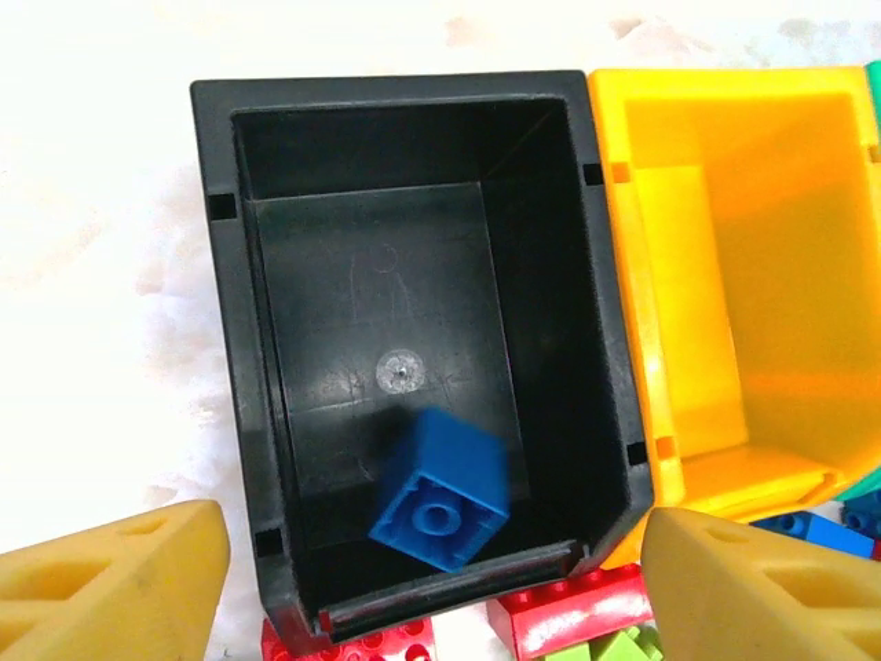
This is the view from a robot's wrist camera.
Trimming the image upward from its lower edge, which of the small blue brick at (445,478) or the red lego at (543,620) is the first to be trimmed off? Answer: The red lego
Was the camera aimed too far right to have the orange-yellow bin at (741,175) centred? Answer: No
Moving your eyes downward from the top of the picture, which do you hit first: the red lego at (543,620) or the small blue brick at (445,478)? Answer: The small blue brick
